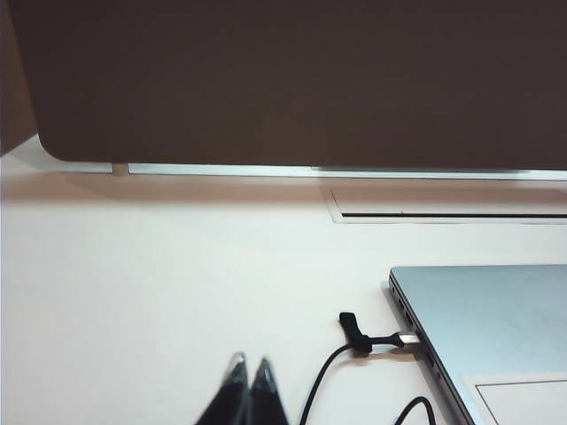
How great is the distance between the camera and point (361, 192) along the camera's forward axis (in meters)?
0.61

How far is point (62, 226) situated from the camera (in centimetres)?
47.2

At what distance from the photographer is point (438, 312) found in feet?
1.10

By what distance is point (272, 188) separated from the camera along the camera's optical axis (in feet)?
1.98

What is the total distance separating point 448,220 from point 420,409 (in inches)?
12.35

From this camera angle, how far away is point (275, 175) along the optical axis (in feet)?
2.13

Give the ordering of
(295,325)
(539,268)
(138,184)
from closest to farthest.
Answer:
(295,325) → (539,268) → (138,184)

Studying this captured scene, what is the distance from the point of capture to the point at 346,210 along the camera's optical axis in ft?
1.81

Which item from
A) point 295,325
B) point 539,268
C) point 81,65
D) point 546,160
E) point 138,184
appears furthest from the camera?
point 546,160

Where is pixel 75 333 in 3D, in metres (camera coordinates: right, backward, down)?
(-0.172, -0.323, 0.096)

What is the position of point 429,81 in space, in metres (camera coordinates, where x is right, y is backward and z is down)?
(0.198, -0.579, -0.189)

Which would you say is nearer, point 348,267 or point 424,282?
point 424,282

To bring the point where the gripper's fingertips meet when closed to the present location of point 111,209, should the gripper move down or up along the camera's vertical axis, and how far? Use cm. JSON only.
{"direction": "up", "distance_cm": 4.3}

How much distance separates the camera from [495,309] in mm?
344

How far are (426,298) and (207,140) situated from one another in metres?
0.39

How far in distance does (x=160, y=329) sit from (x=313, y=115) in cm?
37.9

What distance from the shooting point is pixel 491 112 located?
61.2 centimetres

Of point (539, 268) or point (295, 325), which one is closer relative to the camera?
point (295, 325)

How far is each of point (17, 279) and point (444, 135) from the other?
0.58 meters

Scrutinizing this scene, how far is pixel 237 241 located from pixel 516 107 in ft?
1.53

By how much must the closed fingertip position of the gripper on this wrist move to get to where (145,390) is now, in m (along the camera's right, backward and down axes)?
(-0.091, -0.185, 0.084)

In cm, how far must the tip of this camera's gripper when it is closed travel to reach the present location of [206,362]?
22.8

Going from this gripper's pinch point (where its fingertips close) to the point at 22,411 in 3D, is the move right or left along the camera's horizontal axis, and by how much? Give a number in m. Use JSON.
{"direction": "left", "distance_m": 0.164}

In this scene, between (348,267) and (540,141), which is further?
(540,141)

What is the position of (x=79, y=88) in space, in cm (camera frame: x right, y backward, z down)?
(-28.4, -54.2, -16.8)

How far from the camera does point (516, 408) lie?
0.26 m

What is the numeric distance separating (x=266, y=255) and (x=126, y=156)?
300mm
